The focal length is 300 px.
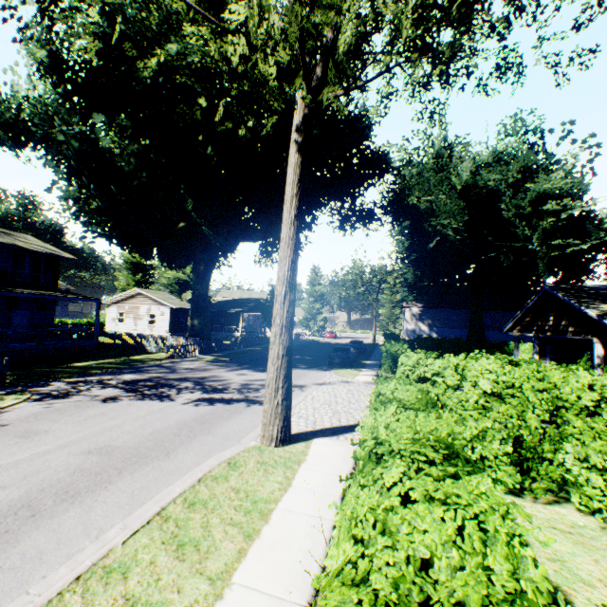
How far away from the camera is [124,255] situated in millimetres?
47250

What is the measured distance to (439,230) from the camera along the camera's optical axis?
3033 centimetres

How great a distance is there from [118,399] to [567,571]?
14096mm

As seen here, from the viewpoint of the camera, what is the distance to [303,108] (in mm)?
10398

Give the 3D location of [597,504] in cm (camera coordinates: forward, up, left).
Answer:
(584, -386, -565)

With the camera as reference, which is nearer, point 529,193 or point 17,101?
point 17,101

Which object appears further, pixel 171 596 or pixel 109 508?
pixel 109 508

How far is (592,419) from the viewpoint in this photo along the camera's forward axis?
19.7ft

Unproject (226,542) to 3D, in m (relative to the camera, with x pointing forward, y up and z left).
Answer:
(4.83, -3.81, 1.23)

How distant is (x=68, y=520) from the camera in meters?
5.32

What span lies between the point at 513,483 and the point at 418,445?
4.51 meters

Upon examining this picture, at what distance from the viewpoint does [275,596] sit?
13.0ft

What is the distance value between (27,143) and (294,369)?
2386 cm

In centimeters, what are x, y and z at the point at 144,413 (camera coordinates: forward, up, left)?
(1106, -399, 579)

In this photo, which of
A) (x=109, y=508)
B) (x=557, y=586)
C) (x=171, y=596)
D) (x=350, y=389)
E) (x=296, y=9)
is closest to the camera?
(x=171, y=596)

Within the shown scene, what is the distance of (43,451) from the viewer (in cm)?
773

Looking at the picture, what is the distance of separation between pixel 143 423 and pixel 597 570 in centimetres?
1123

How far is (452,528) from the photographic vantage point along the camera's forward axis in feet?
7.04

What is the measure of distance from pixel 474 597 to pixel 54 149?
22.3m

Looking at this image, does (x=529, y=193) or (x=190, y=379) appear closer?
(x=190, y=379)

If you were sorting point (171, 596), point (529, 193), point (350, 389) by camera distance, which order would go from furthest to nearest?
point (529, 193)
point (350, 389)
point (171, 596)

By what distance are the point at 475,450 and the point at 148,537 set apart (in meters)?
6.79

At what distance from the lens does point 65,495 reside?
6.00 metres
